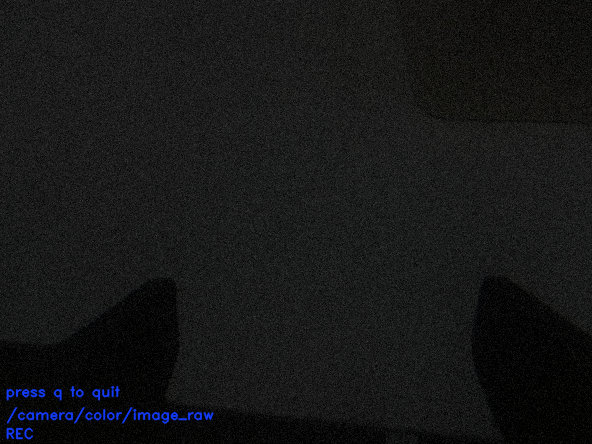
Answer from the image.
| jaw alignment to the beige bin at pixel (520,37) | right by 6 inches and up by 2 inches |
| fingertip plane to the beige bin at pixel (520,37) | 11 inches |
